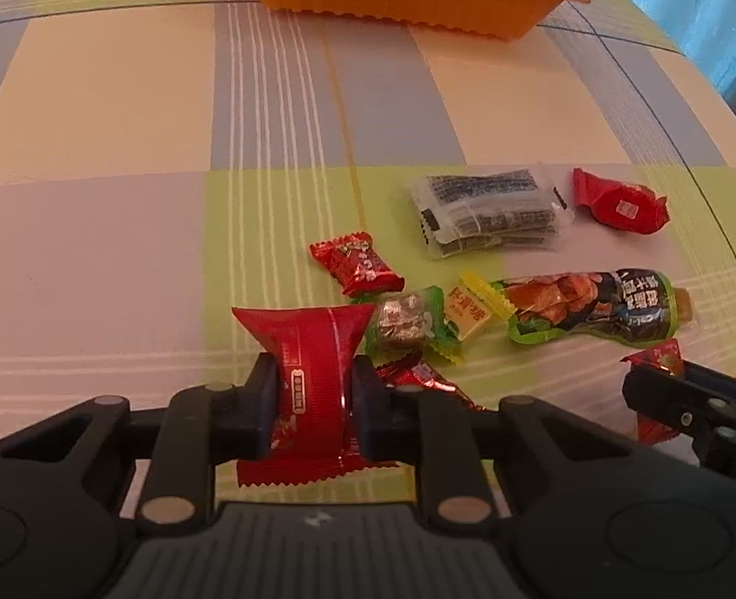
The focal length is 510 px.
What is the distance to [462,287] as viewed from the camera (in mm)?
231

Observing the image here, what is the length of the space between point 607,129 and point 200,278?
1.022ft

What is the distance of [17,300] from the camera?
0.189m

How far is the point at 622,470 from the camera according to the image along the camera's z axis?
0.228 ft

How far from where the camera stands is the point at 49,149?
0.749 feet

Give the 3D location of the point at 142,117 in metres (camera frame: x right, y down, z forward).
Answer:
(-0.126, -0.101, 0.252)

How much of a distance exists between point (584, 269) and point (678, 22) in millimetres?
910

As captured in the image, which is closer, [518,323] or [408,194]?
[518,323]

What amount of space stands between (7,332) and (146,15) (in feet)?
0.818

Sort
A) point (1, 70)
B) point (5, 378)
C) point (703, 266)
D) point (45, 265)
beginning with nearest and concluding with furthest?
point (5, 378)
point (45, 265)
point (1, 70)
point (703, 266)

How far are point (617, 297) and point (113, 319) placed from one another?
23.7cm

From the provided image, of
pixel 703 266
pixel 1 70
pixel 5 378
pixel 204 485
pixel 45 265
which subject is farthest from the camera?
pixel 703 266

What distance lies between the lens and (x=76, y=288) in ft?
0.654

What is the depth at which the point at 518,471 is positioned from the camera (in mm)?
86

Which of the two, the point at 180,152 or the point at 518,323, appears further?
the point at 180,152

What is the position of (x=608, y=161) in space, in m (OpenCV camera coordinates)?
(0.174, -0.093, 0.324)

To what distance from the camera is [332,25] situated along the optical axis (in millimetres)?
327

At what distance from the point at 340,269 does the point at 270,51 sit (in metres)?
0.177

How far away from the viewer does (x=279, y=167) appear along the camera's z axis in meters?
0.256

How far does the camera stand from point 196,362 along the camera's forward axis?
199 mm

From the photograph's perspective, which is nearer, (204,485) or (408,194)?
(204,485)

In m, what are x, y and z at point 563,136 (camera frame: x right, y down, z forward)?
(0.140, -0.110, 0.325)

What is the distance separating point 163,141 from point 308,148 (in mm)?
79
